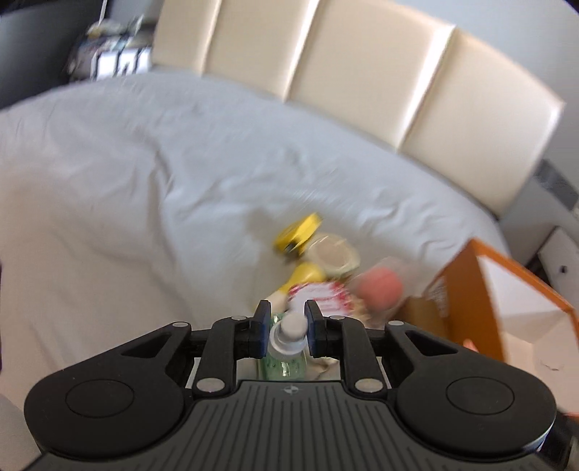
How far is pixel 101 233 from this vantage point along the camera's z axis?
0.267 metres

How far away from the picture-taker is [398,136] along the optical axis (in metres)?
0.795

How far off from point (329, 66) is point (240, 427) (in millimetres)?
978

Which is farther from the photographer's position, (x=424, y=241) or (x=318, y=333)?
(x=424, y=241)

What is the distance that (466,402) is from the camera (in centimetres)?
4.6

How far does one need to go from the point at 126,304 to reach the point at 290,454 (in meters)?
0.237

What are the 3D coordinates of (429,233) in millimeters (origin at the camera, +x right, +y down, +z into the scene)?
(267, -17, 479)

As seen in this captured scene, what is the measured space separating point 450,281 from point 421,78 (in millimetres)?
714

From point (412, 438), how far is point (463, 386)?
0.021 metres

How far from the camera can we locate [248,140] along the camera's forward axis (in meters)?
0.566

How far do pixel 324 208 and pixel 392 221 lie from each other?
0.134 metres

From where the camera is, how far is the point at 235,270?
11.39 inches

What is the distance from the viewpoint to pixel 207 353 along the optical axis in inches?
2.99

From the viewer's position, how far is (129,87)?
0.739 metres

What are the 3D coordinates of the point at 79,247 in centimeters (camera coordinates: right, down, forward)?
(-24.2, 0.6, 24.1)

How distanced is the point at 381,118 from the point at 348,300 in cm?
75.3

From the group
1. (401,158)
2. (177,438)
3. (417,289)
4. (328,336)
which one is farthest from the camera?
(401,158)

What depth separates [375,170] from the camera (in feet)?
2.095

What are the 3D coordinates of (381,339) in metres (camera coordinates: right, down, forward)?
(0.034, 0.037, 0.094)

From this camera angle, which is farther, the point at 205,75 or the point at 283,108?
the point at 205,75

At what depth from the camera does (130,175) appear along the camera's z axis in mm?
362

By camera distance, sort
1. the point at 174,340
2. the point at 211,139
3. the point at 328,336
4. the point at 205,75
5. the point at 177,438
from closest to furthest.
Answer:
1. the point at 177,438
2. the point at 174,340
3. the point at 328,336
4. the point at 211,139
5. the point at 205,75
